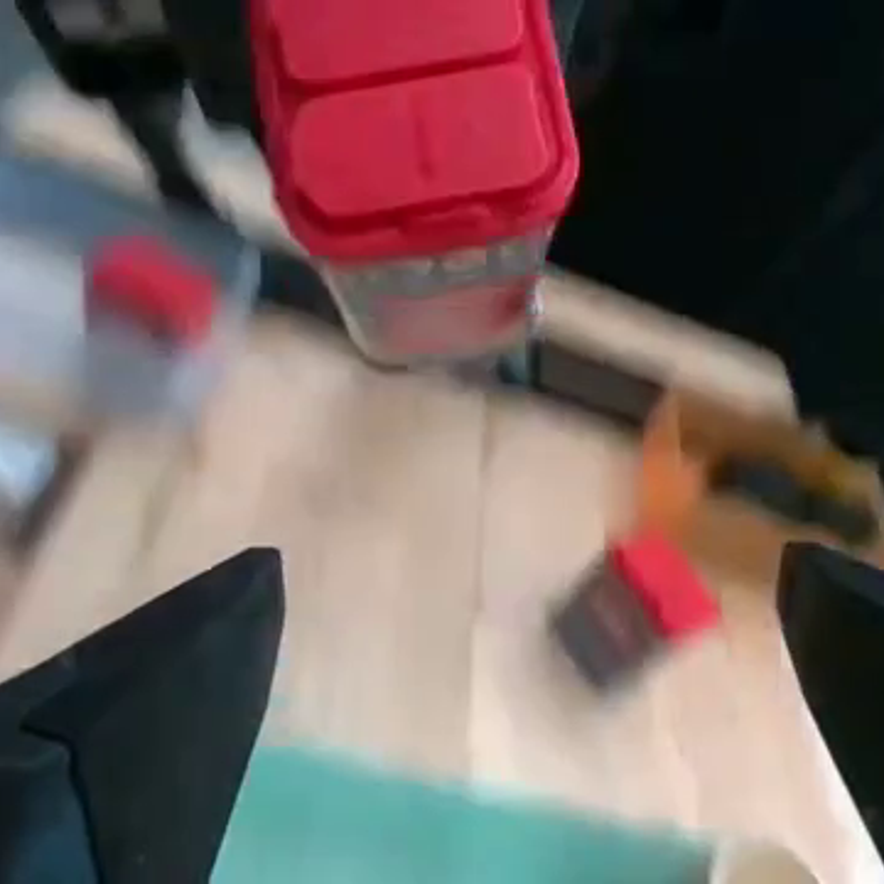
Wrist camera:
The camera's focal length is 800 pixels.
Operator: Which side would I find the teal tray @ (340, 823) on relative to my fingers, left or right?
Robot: left
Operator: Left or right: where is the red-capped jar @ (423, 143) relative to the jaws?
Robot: left
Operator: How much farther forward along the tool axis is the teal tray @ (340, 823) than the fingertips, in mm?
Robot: 169 mm
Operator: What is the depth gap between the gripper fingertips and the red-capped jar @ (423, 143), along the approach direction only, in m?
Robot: 0.028 m
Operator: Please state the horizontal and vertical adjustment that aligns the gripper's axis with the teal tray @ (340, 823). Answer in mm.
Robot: 60 mm to the left, 219 mm down
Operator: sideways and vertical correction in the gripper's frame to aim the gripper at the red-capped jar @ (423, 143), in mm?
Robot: 15 mm to the left, 56 mm up
